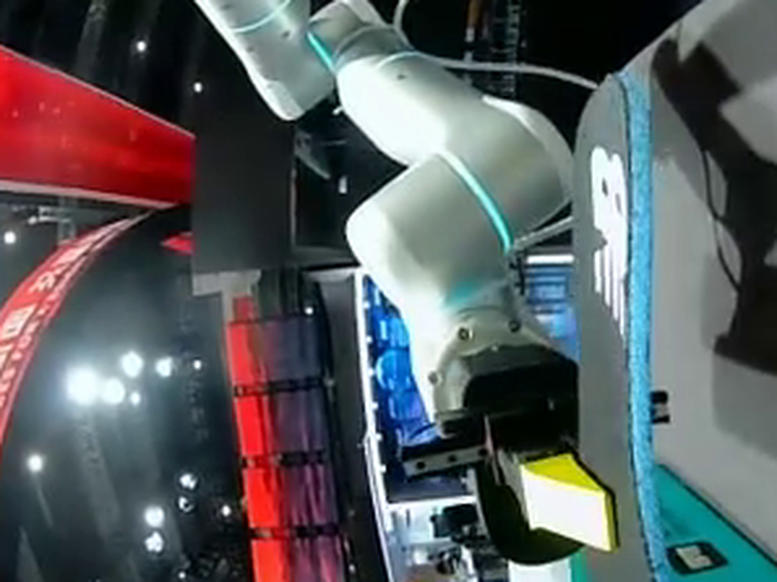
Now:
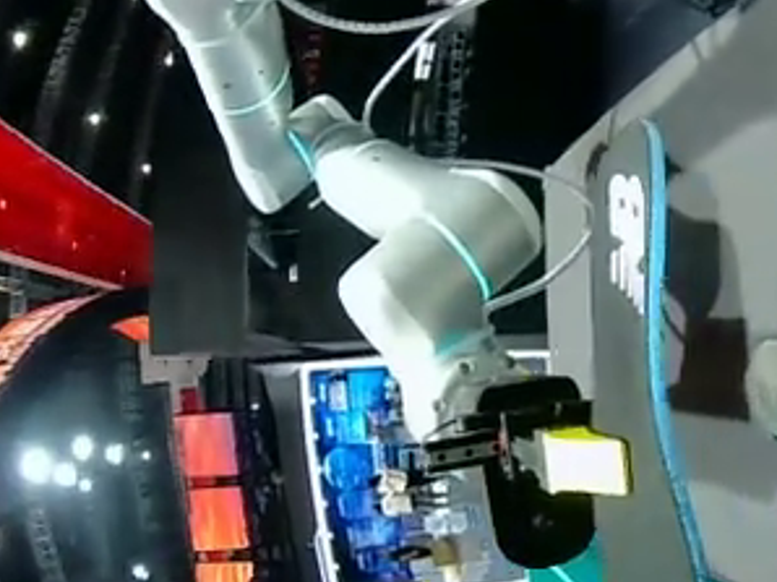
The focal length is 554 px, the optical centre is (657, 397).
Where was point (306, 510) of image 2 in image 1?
[356, 412]
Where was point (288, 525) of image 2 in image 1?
[337, 427]
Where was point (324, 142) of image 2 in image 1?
[349, 47]
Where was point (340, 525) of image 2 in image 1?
[389, 427]
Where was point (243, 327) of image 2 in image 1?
[291, 240]
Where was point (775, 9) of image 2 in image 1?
out of view
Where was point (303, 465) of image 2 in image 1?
[355, 368]
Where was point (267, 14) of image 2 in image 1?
out of view
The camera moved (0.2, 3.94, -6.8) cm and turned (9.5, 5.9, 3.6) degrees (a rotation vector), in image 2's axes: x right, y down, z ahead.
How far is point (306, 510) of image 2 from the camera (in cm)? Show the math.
In image 1: (356, 412)
Lens distortion: too large to triangulate
Depth ~ 534.7 cm
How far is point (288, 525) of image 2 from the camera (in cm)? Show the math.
In image 1: (337, 427)
Lens distortion: too large to triangulate
Depth ~ 522.4 cm
